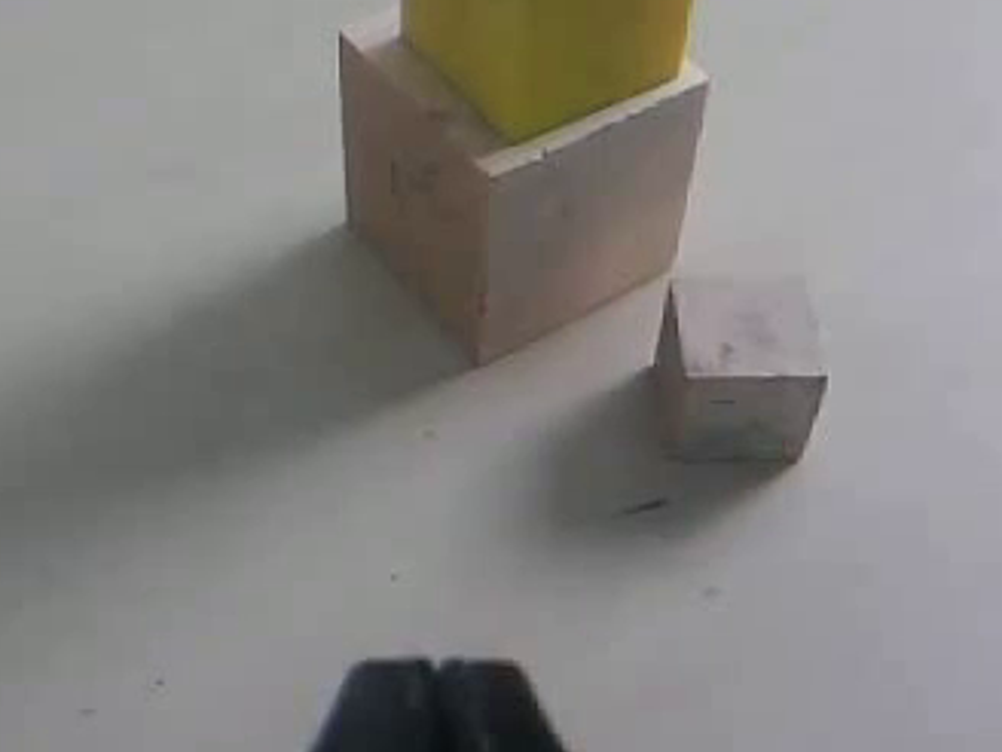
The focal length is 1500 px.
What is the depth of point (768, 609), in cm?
41.4
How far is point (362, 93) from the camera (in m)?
0.454
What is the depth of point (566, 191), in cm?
43.4
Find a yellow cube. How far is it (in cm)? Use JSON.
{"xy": [551, 10], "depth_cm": 38.9}
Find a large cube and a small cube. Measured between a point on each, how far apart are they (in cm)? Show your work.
Large cube: at (505, 233), depth ≈ 43.0 cm
Small cube: at (740, 377), depth ≈ 41.9 cm
Offset in the image plane ≈ 7.7 cm
Depth offset = 43.0 - 41.9 = 1.1 cm
Straight-line distance = √(offset in the image plane² + depth offset²) = √(7.7² + 1.1²) = 7.8 cm
